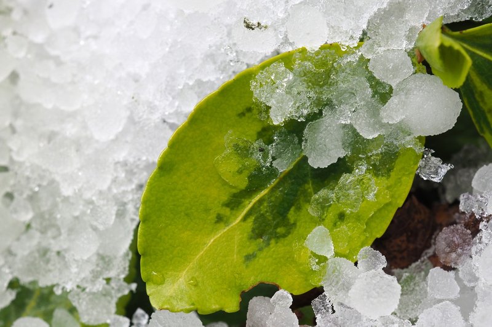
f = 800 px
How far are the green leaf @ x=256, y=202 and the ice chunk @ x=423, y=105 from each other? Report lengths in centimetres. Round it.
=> I'd say 3 cm.
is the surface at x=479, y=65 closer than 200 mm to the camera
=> Yep
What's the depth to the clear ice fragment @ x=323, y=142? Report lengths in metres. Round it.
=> It's roughly 0.13 m from the lens.
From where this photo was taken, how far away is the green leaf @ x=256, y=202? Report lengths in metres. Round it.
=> That's 0.13 m.
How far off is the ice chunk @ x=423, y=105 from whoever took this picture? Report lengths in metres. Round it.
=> 0.13 m, roughly.
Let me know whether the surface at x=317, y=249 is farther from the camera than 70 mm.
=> Yep
